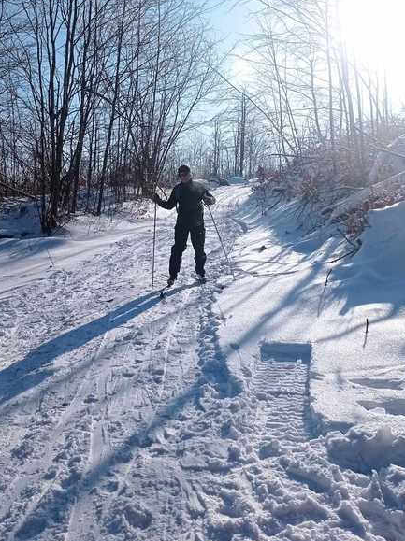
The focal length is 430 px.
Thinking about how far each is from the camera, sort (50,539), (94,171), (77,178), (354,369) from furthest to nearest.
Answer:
(94,171), (77,178), (354,369), (50,539)

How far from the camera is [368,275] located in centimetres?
574

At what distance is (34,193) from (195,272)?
8544 mm

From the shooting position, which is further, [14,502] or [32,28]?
[32,28]

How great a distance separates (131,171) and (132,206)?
7.58 feet

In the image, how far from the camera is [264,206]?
1763 cm

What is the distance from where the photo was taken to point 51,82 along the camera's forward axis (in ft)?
36.3

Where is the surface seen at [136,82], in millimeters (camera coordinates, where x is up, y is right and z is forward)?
(7284, -2570, 16041)

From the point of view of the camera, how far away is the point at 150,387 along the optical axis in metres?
3.66

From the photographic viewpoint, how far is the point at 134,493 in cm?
248

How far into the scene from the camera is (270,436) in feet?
9.61

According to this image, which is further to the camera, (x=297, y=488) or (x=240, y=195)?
(x=240, y=195)

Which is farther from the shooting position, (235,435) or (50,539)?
(235,435)

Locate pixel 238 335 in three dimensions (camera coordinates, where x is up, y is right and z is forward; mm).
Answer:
(-674, 377, 4675)

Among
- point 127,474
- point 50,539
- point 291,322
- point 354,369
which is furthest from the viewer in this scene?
point 291,322

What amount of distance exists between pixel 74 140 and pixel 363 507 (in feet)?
44.1

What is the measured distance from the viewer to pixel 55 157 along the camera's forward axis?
11.6 meters

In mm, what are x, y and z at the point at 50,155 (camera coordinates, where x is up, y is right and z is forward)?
(3404, -4459, 12453)

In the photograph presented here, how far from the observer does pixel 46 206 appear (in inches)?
497

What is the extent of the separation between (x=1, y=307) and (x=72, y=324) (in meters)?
1.33

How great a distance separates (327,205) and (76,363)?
8.68 metres

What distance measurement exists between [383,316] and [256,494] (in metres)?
2.77

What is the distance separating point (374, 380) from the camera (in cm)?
345
